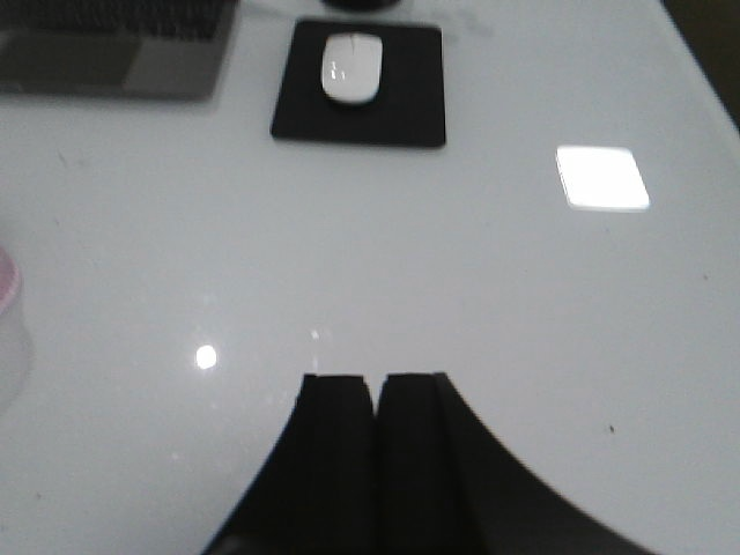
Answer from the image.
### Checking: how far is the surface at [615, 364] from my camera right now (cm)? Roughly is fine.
39

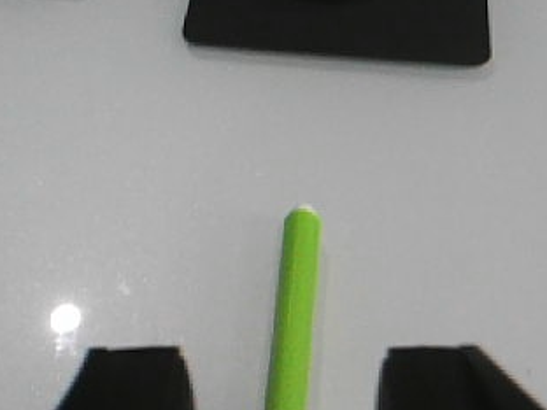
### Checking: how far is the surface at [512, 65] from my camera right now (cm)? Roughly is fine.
45

